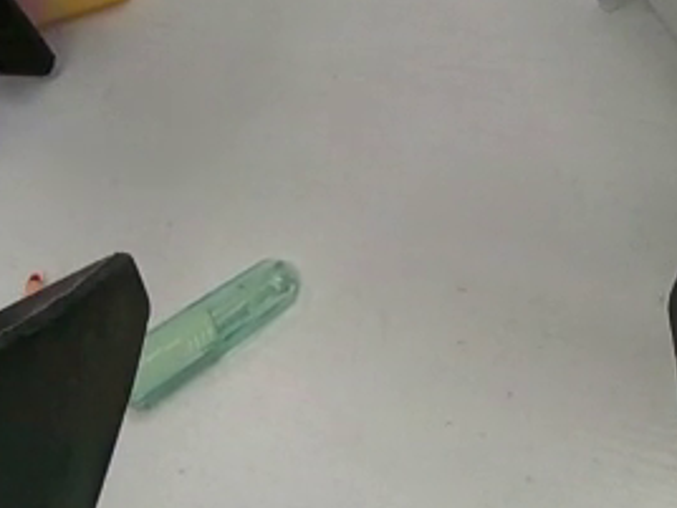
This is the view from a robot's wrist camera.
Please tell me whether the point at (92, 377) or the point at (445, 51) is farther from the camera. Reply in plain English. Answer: The point at (445, 51) is more distant.
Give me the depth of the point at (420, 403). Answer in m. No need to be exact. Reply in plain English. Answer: The camera is 0.38 m from the point at (420, 403).
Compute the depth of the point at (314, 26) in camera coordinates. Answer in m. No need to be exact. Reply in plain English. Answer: Depth: 0.47 m.
